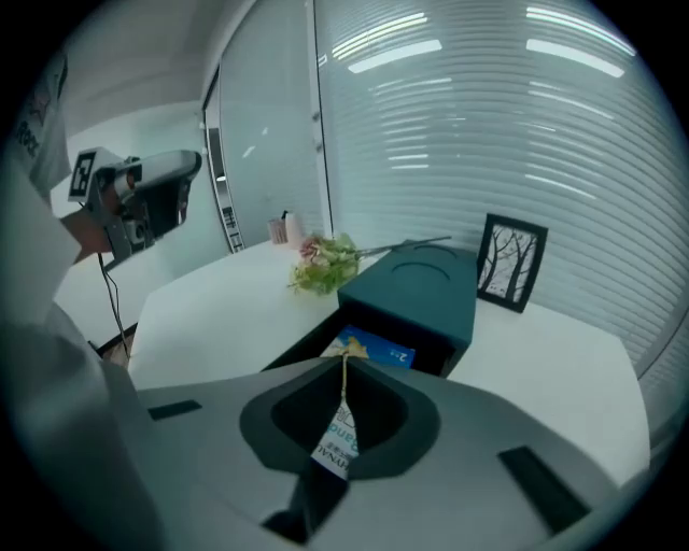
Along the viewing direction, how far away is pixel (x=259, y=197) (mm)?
765 mm

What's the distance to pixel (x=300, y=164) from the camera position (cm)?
49.2 cm

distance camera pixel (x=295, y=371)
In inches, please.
3.2 in

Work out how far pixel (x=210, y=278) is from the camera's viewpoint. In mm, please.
413 mm

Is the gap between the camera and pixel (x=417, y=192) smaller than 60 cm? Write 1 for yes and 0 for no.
1

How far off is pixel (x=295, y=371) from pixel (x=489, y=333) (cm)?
27.9 cm

